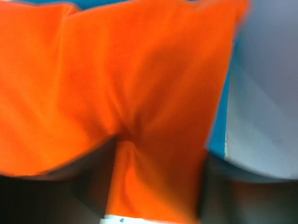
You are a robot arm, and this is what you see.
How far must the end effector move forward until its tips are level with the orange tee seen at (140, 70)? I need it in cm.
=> 2.8 centimeters
